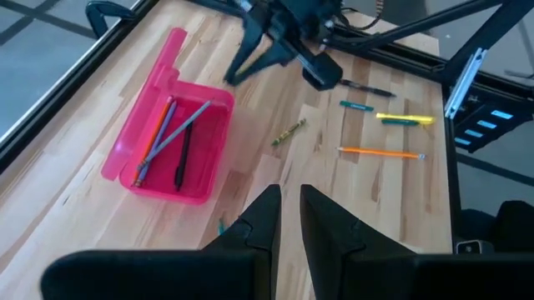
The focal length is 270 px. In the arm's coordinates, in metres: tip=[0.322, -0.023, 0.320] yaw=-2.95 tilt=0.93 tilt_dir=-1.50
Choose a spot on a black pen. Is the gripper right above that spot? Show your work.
Black pen: at (181, 167)
Spot straight below the gripper: (240, 289)
Offset right in the image ~ -0.109 m
Offset up in the image ~ 0.181 m
Image right, in the arm's axes = (cos(yaw), sin(yaw)) = (cos(-2.95), sin(-2.95)) = (-0.982, -0.190)
Image up, in the arm's axes = (-sin(yaw), cos(yaw)) = (0.190, -0.982)
Move = offset right * image right + offset up * image up = -0.109 * (-0.982, -0.190) + 0.181 * (0.190, -0.982) = (0.141, -0.157) m
Target = tip + move = (0.322, -0.023) + (0.141, -0.157) = (0.463, -0.180) m
Distance to move = sqrt(0.141**2 + (-0.157)**2) = 0.211 m
Lined up (within 0.02 m)? 0.211 >= 0.02, so no
